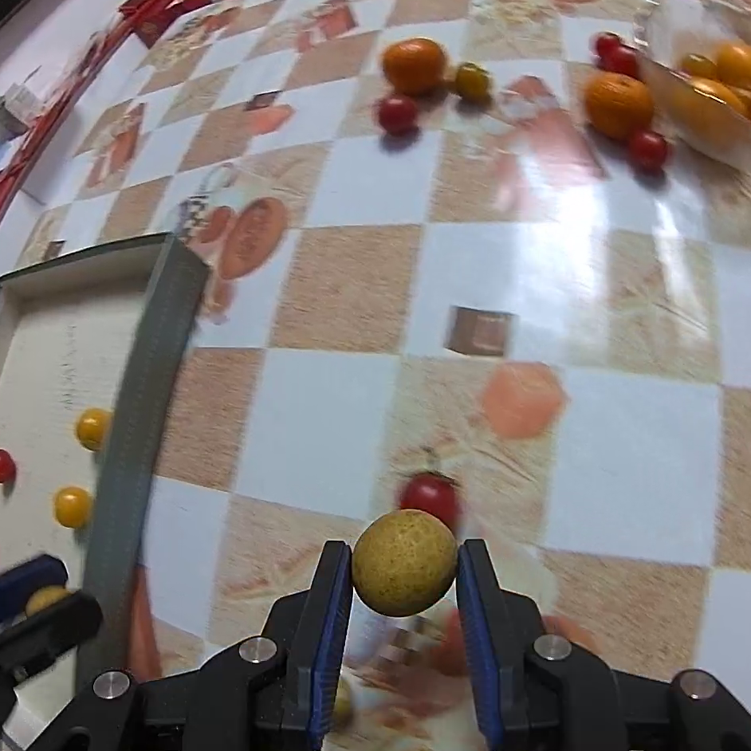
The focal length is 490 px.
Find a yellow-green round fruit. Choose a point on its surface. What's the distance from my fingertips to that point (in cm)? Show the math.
Where the fingertips would meet: pixel (406, 568), depth: about 12.9 cm
Yellow-green round fruit: pixel (406, 552), depth: about 10.9 cm
Ahead = object depth - fingertip depth = 10.9 - 12.9 = -2.0 cm
Right of the fingertips: about 0.0 cm
Down from the fingertips: about -0.9 cm
Total distance = sqrt(ahead^2 + right^2 + down^2) = sqrt((-2.0)^2 + 0.0^2 + (-0.9)^2) = 2.2 cm
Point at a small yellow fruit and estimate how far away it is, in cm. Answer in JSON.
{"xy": [92, 426], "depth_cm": 20.8}
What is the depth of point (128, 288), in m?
0.25
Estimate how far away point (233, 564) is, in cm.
19.1
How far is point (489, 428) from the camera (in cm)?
17.6
